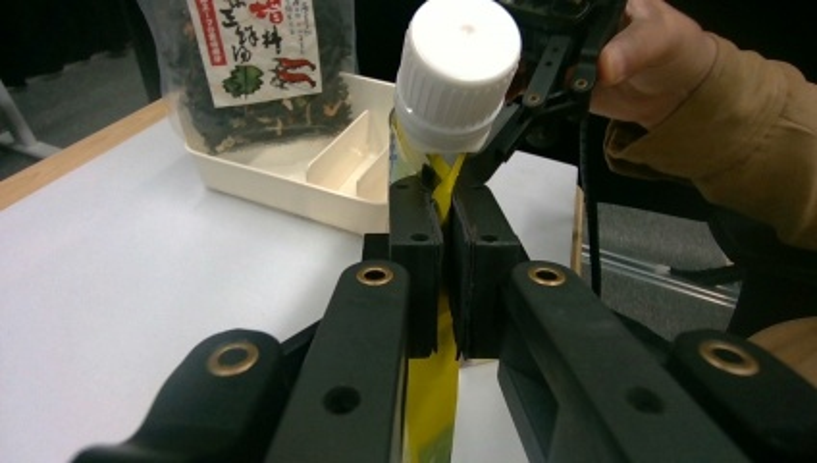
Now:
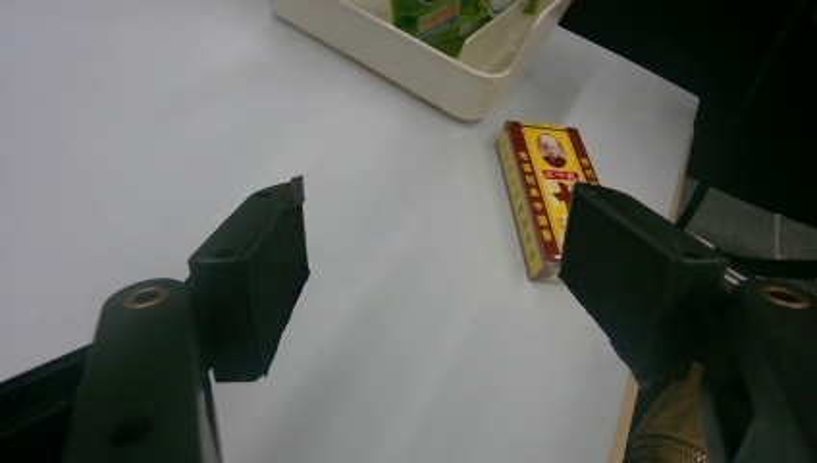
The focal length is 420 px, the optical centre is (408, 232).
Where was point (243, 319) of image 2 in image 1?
on the gripper
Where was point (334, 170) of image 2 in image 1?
[275, 312]
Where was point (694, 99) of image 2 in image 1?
[573, 171]
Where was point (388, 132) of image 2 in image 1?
[317, 265]
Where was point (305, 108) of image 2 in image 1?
[244, 263]
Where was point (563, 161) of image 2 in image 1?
hidden
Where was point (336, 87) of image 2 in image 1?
[268, 237]
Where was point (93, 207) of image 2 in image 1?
[65, 400]
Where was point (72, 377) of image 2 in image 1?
on the gripper
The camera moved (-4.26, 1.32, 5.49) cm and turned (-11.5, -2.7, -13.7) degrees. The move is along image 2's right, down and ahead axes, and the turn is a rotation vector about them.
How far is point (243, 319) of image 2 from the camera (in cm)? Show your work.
In image 1: it moves with the camera, so can't triangulate
Depth ≈ 7.7 cm
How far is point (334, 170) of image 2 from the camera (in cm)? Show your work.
In image 1: (275, 312)
Lens distortion: small
Corrected for the turn = (275, 312) rotated by (11.5, 2.7, 13.7) degrees = (293, 197)
Disparity in x = 293 - 334 = -41 px
Pixels from centre = 293 - 408 = -115 px
Depth = (focal length × move right - pixels from centre × move ahead) / disparity = (420 × (-4.26) - (-115) × 5.49) / (-41) = (-1789.2 - (-631.35)) / (-41) = -1157.85 / (-41) = 28.2 cm
